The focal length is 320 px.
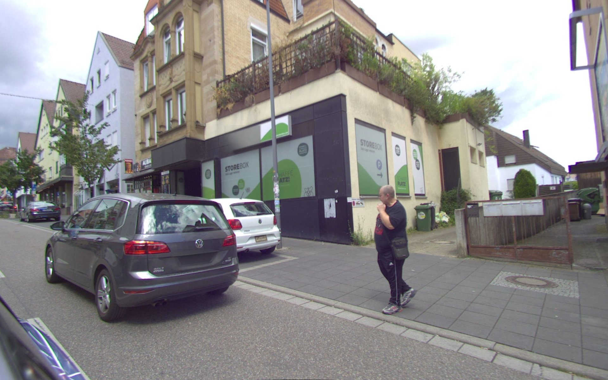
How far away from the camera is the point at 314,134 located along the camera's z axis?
34.8ft

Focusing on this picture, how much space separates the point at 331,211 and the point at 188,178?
10657 mm

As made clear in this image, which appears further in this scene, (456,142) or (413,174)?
(456,142)

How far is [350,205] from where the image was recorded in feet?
32.2

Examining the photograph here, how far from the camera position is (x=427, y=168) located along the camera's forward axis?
15555mm

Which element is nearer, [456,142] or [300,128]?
[300,128]

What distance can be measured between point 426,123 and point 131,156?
64.5ft

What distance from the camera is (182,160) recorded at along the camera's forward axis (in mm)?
14540

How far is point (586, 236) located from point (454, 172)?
6.47 meters

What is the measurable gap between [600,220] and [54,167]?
155 feet

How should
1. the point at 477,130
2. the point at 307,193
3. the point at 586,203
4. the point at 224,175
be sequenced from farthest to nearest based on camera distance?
1. the point at 477,130
2. the point at 586,203
3. the point at 224,175
4. the point at 307,193

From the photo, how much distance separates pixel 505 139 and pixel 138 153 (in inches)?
1460

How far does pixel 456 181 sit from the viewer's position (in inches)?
665

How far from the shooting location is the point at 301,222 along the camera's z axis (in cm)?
1086

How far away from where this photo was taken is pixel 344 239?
9.78 metres

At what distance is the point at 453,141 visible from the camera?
55.6ft

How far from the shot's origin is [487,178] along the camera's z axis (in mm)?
19579

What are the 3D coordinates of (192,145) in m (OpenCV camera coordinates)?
(-4.93, -1.94, 14.57)

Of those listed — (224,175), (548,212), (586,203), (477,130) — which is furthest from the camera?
(477,130)

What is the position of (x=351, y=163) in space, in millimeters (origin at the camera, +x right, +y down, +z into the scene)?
(1641, -792, 10029)

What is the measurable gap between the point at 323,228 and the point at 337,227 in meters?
0.54

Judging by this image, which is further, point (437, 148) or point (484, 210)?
point (437, 148)

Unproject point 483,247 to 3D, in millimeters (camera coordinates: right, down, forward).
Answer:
(4426, 1362, 7587)
